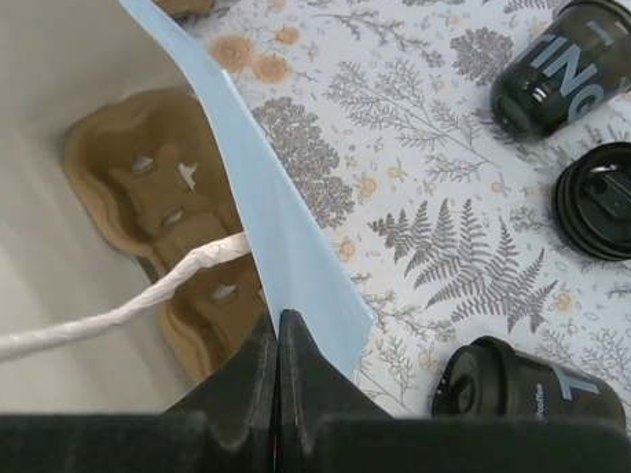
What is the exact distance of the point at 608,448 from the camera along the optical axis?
0.108 ft

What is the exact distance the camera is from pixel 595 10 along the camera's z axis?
1.411 feet

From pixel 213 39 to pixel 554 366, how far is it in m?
0.396

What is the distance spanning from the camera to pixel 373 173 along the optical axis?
0.468 metres

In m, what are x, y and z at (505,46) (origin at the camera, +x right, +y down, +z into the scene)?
(0.174, -0.175, 0.512)

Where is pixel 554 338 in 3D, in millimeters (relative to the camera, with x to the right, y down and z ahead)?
(188, 81, 433)

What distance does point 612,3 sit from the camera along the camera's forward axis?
16.82 inches

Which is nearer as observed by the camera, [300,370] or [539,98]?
[300,370]

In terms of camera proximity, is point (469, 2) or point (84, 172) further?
point (469, 2)

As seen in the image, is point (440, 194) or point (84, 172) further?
point (440, 194)

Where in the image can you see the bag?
[285, 249]

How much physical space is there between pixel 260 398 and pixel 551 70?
1.367 ft

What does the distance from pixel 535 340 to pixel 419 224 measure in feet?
0.421

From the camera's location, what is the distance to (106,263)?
29.7 centimetres

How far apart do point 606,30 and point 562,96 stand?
0.058 meters

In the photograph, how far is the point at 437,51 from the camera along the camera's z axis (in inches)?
19.99

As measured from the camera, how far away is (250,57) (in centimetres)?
49.8

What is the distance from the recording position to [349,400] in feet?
0.279
